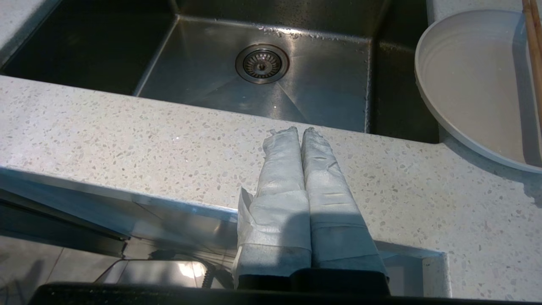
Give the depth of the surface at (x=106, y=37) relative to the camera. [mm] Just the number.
469

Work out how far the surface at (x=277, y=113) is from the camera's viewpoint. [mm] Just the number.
536

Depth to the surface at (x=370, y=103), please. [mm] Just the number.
528

